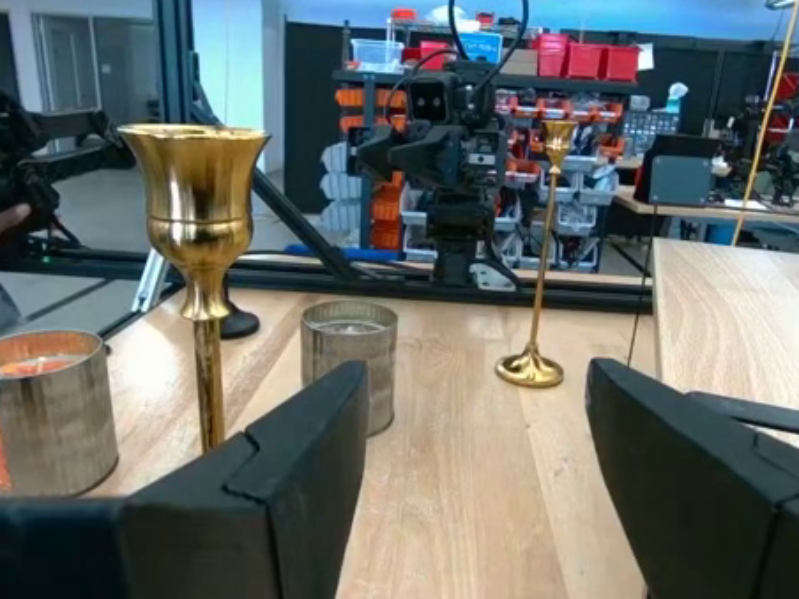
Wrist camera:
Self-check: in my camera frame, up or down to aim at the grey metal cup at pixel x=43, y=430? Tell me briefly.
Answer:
Down in the wrist-cam view.
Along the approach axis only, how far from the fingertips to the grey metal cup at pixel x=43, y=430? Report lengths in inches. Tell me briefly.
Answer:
The grey metal cup at pixel x=43, y=430: 7.7 inches.
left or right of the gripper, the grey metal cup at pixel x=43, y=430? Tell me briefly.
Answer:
Left, no doubt.
